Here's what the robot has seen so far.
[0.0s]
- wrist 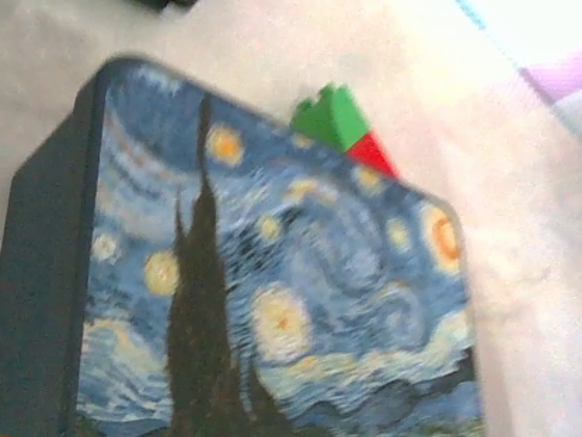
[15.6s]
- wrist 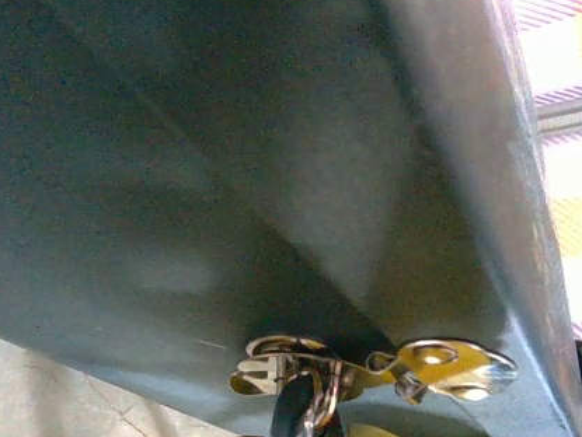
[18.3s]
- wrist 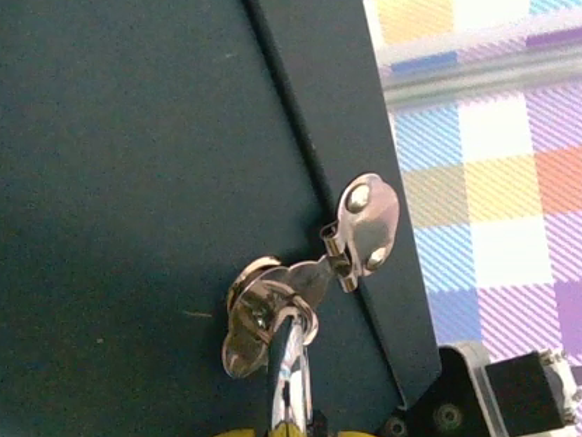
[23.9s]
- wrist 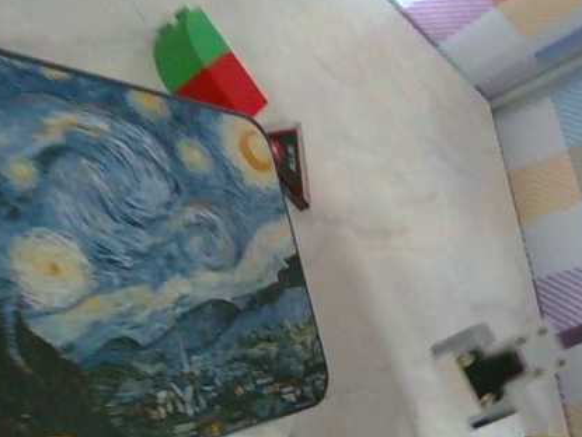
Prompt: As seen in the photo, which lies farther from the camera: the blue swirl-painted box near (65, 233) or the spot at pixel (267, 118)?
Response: spot at pixel (267, 118)

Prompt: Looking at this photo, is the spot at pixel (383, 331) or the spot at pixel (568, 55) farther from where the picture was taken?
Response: spot at pixel (568, 55)

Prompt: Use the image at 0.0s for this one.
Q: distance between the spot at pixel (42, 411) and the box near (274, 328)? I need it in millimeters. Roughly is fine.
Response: 63

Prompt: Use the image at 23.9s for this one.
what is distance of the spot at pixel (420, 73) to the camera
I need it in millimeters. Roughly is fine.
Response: 658

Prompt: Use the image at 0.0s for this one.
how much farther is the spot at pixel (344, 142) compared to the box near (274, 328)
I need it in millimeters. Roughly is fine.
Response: 135

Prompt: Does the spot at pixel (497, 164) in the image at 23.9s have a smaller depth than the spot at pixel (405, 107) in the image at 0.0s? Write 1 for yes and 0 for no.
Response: 0

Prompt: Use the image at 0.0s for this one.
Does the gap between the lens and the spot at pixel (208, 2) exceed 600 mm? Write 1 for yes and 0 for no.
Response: 0

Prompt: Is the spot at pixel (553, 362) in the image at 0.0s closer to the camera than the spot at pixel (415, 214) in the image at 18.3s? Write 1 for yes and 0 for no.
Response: 1

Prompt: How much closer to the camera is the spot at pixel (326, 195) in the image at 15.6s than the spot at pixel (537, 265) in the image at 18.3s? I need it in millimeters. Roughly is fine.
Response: 617

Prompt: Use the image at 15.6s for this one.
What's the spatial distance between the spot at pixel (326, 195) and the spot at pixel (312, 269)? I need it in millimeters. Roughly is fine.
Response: 15

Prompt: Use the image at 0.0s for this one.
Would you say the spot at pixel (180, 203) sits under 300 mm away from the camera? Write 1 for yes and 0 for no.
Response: 1

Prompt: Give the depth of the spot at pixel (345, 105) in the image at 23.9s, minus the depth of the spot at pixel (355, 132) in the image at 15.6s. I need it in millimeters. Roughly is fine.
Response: 438

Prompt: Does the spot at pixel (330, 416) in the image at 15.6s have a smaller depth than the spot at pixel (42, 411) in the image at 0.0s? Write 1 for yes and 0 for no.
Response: 1

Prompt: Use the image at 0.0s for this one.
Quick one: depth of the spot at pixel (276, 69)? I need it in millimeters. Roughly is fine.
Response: 322

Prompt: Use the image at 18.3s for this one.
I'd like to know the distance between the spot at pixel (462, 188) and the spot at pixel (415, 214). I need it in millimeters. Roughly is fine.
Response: 71

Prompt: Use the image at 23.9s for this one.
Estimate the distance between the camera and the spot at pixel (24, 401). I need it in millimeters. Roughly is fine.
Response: 135

